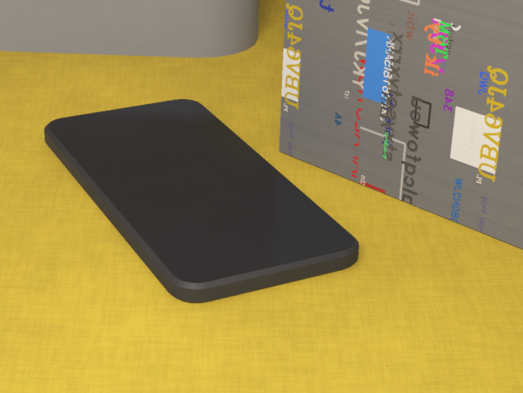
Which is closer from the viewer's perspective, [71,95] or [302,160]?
[302,160]

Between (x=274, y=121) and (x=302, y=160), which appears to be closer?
(x=302, y=160)

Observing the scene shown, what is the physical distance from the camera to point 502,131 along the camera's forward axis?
451 mm

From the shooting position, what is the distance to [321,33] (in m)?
0.49

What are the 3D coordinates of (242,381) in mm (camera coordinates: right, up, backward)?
(-6, -57, -383)

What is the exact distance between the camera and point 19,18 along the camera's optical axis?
620mm

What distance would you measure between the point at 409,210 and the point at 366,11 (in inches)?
3.11

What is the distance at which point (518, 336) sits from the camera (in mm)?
411

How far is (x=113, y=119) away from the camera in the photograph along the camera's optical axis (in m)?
0.54

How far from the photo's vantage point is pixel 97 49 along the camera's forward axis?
62.7cm

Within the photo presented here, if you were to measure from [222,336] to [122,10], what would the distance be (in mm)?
260

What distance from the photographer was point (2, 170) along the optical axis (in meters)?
0.51

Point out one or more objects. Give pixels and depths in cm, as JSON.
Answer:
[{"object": "phone", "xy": [198, 201], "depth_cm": 47.1}]

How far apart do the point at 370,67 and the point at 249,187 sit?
6.6cm

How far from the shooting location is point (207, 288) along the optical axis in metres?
0.42

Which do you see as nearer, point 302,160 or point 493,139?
point 493,139

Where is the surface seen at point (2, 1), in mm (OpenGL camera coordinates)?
(-128, 96, -616)

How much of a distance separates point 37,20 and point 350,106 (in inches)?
7.85
